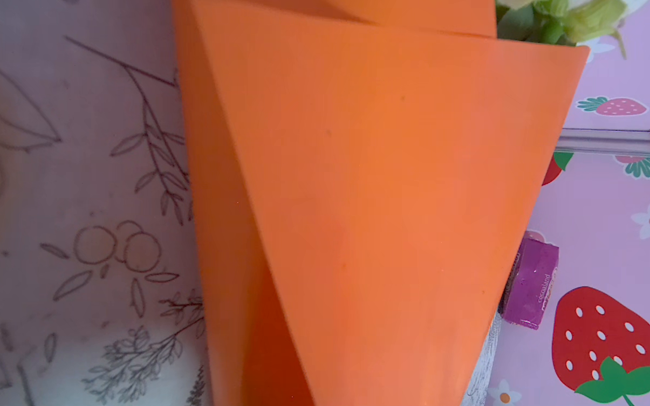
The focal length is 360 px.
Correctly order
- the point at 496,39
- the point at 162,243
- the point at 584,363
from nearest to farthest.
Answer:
the point at 162,243
the point at 496,39
the point at 584,363

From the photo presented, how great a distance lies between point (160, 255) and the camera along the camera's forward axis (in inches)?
3.76

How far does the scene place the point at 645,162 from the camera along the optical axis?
0.595 metres

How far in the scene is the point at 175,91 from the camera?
0.094 meters

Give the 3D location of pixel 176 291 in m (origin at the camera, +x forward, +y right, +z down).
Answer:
(0.100, -0.040, 0.023)

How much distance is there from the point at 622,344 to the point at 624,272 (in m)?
0.117

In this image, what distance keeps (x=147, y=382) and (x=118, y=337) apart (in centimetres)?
1.6

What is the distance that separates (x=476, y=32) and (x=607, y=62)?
1.411 ft

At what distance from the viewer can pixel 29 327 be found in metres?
0.076

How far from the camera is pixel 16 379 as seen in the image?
0.244 feet

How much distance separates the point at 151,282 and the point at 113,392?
2.6cm

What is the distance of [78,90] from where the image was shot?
0.261 feet

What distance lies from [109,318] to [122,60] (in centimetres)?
5.5

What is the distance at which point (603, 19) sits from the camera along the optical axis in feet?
0.511

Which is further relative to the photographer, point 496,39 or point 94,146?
point 496,39

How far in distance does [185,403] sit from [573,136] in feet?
2.479

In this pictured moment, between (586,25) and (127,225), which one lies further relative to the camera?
(586,25)

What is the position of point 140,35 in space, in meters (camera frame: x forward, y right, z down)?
(0.087, -0.040, -0.034)

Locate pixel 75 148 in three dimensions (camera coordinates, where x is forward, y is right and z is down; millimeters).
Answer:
(80, -51, -10)

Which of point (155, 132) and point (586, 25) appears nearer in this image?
point (155, 132)

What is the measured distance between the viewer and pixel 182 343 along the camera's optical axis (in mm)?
103

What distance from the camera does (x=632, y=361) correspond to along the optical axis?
0.549 m

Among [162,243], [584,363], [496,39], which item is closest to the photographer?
[162,243]
